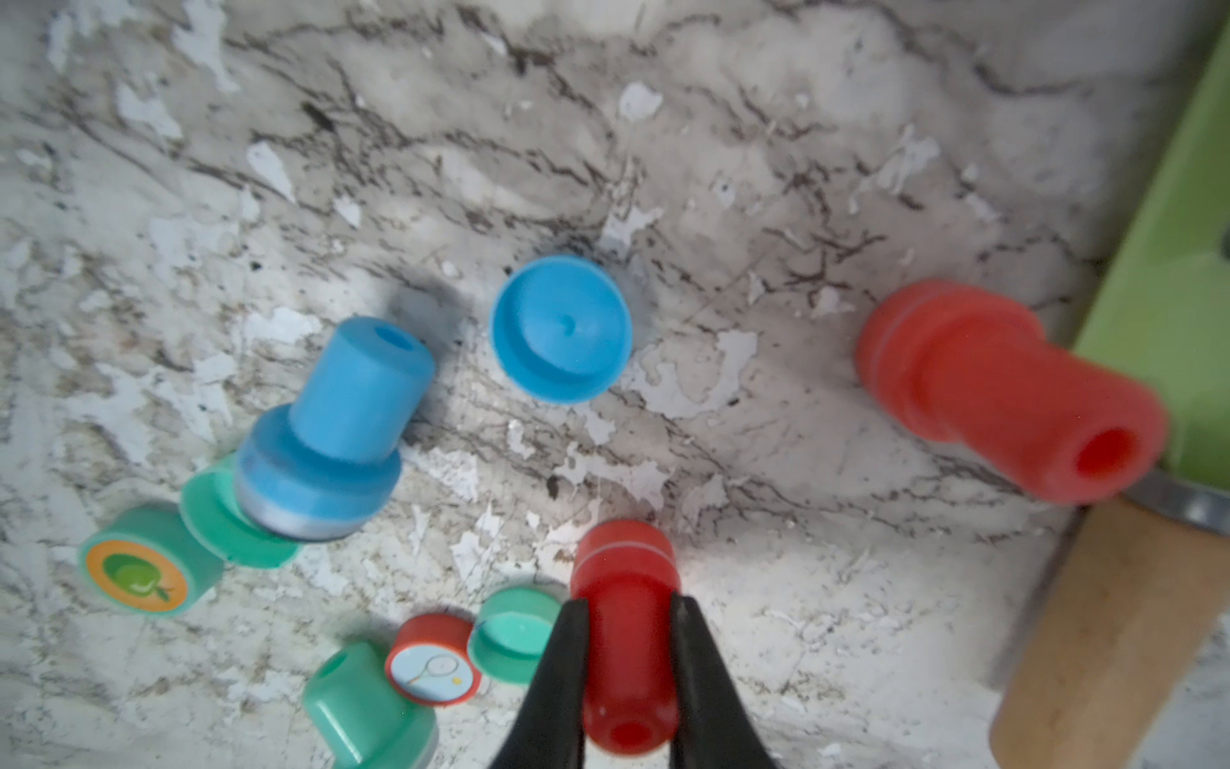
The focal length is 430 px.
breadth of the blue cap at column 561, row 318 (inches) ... 1.0
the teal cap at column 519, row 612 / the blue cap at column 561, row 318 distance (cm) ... 7.3
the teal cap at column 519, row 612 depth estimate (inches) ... 4.3
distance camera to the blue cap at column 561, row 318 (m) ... 0.085
